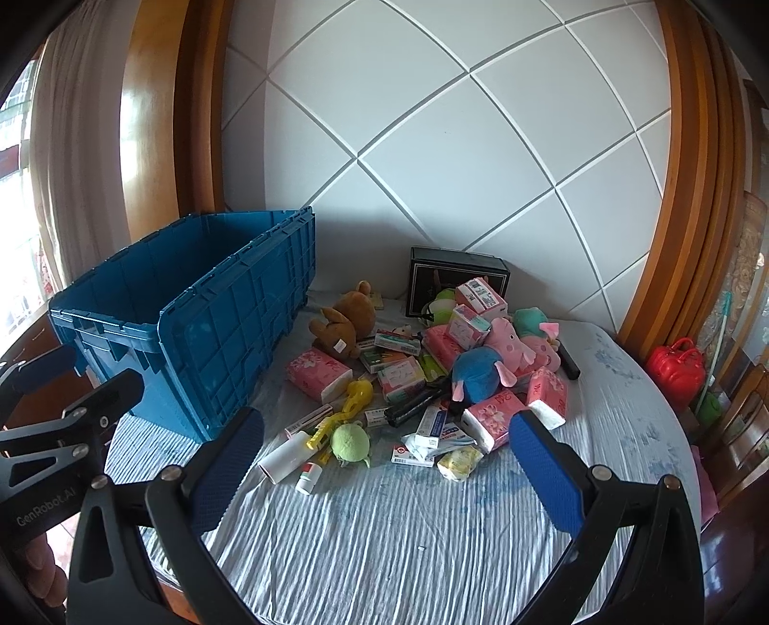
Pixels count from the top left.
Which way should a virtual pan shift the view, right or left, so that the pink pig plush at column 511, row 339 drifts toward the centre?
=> right
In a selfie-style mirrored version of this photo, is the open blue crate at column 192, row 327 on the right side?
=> yes
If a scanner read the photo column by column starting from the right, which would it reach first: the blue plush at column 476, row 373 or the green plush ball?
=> the blue plush
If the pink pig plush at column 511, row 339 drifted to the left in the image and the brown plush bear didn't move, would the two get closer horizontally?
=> yes
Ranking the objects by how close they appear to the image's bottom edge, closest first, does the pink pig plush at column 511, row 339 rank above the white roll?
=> no
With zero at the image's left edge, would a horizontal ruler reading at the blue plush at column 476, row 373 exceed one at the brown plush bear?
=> yes
